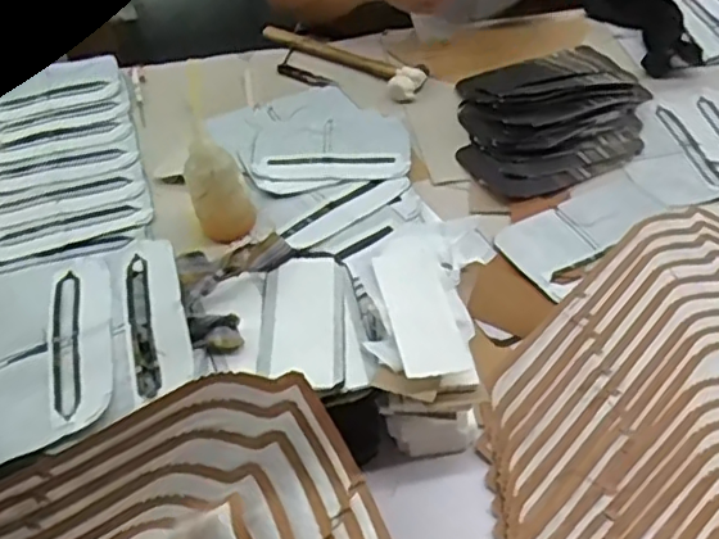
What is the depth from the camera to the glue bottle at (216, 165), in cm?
77.2
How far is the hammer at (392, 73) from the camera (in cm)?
107.2
